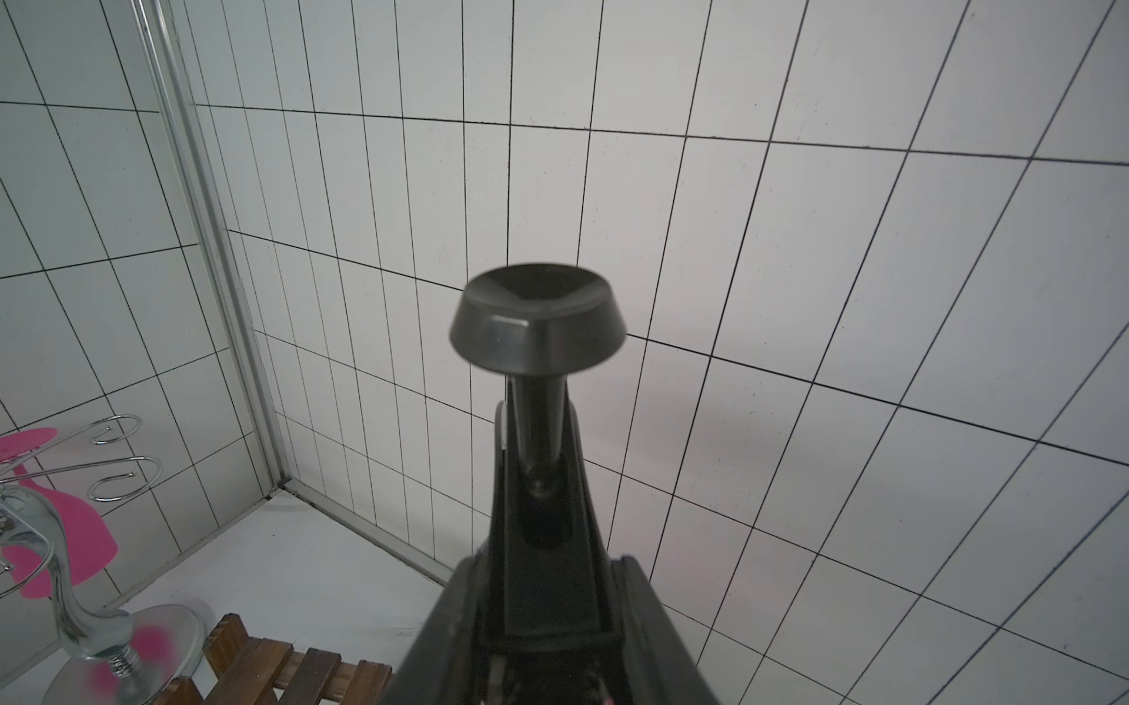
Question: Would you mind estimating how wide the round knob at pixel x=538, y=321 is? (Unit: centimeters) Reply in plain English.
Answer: The span of the round knob at pixel x=538, y=321 from edge to edge is 3.3 cm.

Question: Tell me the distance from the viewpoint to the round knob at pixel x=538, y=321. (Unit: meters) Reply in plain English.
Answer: From the viewpoint of this photo, the round knob at pixel x=538, y=321 is 0.070 m away.

